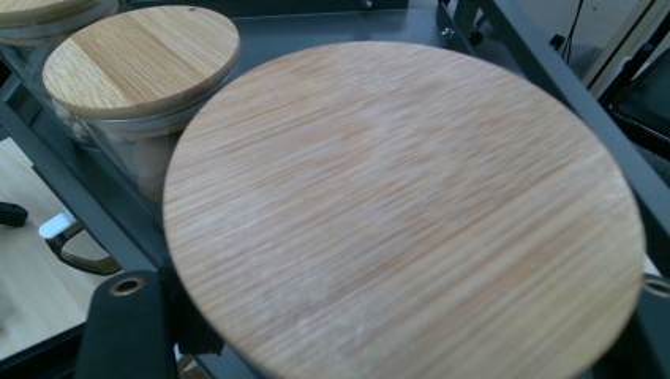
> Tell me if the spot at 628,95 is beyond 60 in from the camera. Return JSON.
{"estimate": false}
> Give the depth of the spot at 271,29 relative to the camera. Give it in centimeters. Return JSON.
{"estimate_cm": 27}
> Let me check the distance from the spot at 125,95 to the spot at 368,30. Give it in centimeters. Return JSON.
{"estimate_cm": 21}
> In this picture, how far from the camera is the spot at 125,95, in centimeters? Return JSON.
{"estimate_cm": 11}
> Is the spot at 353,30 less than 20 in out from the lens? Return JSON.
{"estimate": true}
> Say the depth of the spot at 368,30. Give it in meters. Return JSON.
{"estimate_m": 0.27}
